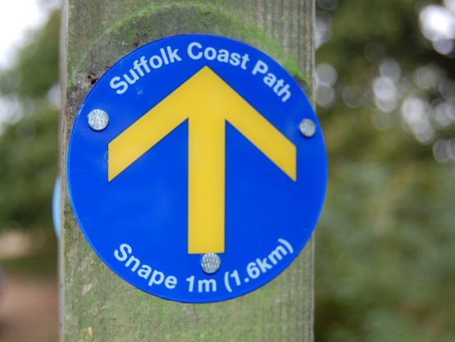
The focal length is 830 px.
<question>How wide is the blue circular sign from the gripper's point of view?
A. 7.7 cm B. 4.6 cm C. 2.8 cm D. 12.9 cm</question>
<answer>A. 7.7 cm</answer>
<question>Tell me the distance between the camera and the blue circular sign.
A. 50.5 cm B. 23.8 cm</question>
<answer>B. 23.8 cm</answer>
